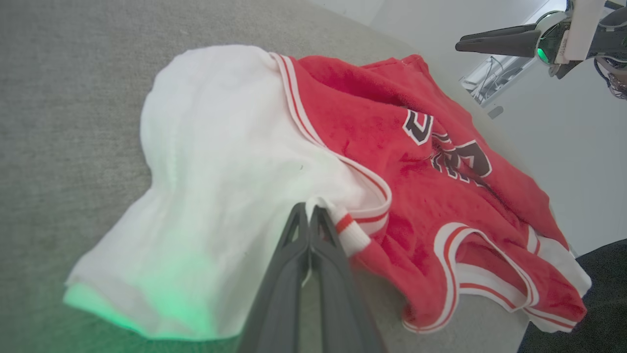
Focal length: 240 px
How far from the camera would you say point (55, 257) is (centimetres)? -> Approx. 7.8 centimetres.
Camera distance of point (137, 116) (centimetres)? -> Approx. 11.6 centimetres.
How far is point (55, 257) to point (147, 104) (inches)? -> Approx. 2.9 inches.
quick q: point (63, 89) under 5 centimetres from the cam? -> Nope.
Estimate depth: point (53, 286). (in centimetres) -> Approx. 7.4 centimetres.
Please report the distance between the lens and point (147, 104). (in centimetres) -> Approx. 11.6 centimetres.
